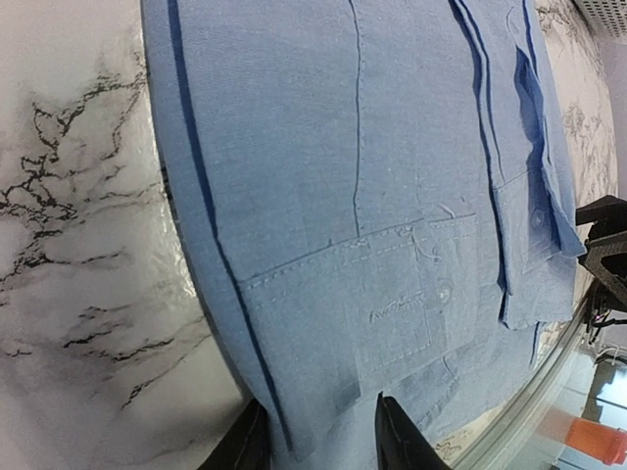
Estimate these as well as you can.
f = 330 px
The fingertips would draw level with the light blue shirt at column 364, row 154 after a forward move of 3.6 centimetres.
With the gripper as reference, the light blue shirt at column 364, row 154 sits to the right.
